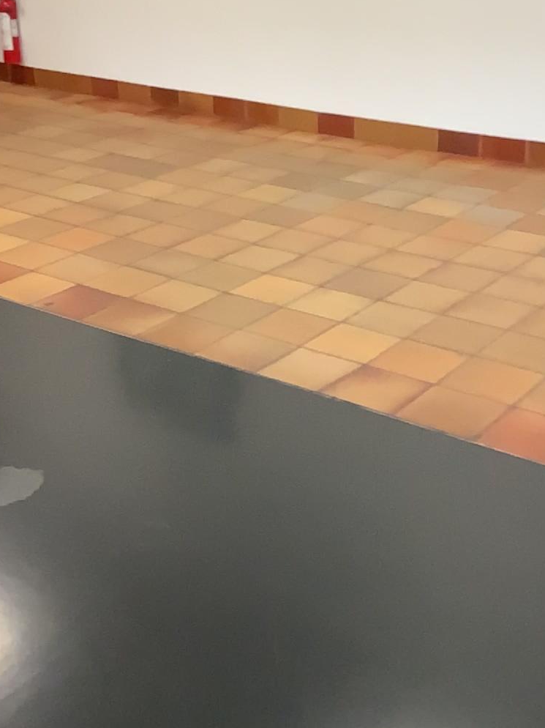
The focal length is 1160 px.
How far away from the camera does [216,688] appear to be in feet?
7.34

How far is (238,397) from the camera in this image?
134 inches

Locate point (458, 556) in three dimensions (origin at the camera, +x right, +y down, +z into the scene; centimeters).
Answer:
(42, 43, 265)

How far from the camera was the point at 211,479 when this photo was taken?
2.97 metres

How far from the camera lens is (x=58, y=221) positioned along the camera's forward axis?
16.1 feet

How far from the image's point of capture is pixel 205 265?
4417 millimetres

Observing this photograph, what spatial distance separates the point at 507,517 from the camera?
9.18 ft

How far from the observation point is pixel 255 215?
4.97 meters

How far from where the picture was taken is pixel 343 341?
3.75 meters

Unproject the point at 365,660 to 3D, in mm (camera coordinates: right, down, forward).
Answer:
(182, 584, 2314)

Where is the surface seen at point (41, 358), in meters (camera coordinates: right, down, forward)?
(-0.73, -0.02, 3.65)

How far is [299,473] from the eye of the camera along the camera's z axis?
2995mm
